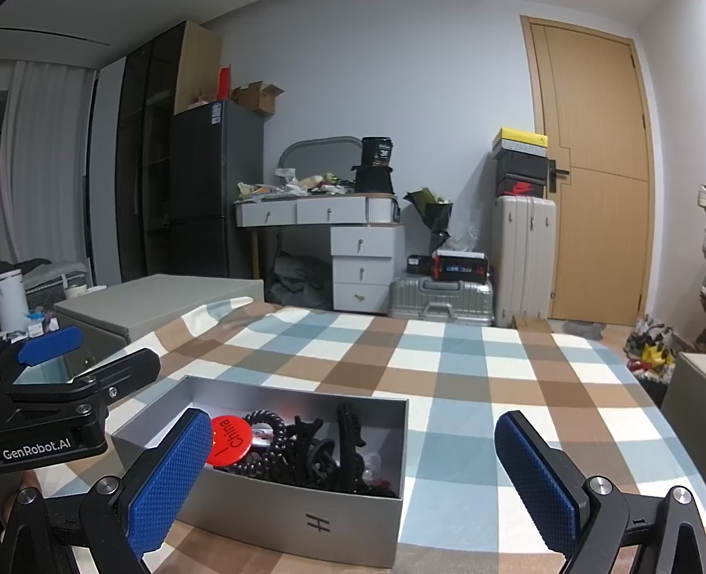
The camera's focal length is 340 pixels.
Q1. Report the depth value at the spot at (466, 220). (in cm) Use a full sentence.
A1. Relative to the camera, the spot at (466, 220) sits at a depth of 202.7cm.

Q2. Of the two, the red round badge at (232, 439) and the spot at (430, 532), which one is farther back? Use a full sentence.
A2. Checking the red round badge at (232, 439) against the spot at (430, 532), the farther from the camera turns out to be the red round badge at (232, 439).

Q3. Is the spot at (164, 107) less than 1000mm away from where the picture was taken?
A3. No.

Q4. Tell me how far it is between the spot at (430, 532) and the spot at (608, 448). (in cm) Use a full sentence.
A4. The Euclidean distance from the spot at (430, 532) to the spot at (608, 448) measures 19.2cm.

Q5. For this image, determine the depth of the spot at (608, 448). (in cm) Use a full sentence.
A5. The spot at (608, 448) sits 21.6cm from the camera.

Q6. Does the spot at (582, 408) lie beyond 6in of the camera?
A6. Yes.

